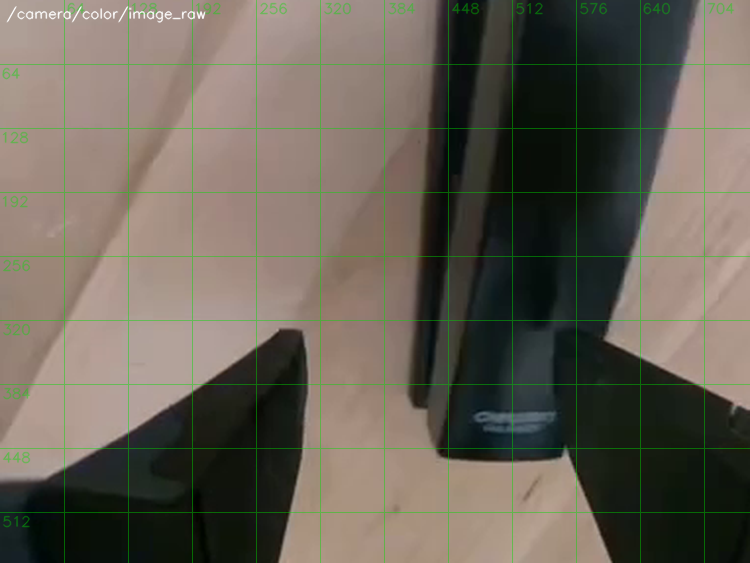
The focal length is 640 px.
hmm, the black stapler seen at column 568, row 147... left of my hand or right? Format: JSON {"value": "right"}
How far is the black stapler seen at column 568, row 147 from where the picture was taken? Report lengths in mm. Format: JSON {"value_mm": 99}
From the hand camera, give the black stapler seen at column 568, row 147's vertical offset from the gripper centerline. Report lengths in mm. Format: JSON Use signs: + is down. {"down_mm": -37}
